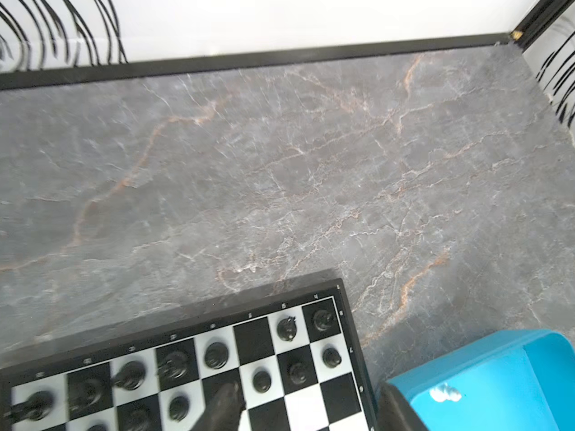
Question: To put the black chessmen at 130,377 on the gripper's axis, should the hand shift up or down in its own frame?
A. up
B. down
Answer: B

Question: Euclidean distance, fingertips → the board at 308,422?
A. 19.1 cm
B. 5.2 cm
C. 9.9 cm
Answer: A

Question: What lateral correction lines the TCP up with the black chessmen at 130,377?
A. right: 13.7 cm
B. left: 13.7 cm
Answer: B

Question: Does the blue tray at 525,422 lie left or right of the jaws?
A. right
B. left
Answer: A

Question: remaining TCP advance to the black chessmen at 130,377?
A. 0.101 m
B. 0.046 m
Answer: A

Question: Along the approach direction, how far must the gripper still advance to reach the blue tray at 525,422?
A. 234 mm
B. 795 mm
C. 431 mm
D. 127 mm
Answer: D

